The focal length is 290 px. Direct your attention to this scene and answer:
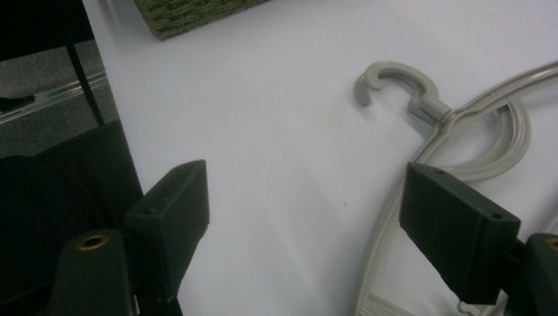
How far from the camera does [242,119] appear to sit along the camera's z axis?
0.26 metres

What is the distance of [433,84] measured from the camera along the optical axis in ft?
0.83

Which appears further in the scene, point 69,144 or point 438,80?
point 69,144

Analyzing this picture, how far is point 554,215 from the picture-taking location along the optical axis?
204 mm

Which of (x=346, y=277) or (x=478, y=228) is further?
(x=346, y=277)

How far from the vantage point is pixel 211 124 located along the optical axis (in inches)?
10.26

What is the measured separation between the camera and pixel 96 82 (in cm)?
122.3

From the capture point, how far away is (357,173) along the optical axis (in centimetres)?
22.9

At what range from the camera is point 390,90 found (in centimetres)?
27.2

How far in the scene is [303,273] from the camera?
0.19 metres

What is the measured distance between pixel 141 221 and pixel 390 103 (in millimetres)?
248

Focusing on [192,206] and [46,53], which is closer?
[192,206]

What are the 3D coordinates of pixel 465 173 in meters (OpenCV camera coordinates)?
(0.141, 0.011, 0.215)

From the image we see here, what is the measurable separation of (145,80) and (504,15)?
1.325 feet

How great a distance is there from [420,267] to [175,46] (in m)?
0.32

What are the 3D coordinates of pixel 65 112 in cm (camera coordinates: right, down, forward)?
(-86.4, -18.4, 115.0)

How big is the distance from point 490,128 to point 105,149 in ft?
1.41

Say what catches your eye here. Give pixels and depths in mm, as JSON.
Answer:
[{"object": "hook", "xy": [405, 70], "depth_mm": 267}]
